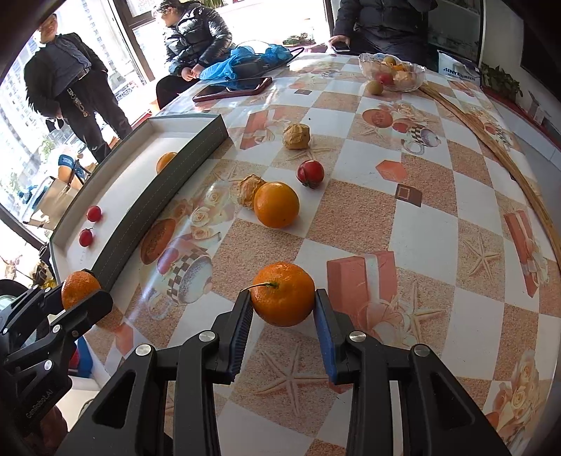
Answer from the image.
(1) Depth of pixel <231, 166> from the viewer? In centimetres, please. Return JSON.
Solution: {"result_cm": 21.9}
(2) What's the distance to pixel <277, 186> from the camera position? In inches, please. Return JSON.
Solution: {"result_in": 6.1}
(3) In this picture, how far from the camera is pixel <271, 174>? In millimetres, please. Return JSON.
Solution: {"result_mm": 204}
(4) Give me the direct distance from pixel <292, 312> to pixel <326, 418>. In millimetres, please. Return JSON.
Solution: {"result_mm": 80}
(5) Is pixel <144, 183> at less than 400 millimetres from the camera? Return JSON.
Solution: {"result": true}
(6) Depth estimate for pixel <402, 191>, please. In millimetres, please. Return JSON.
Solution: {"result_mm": 170}
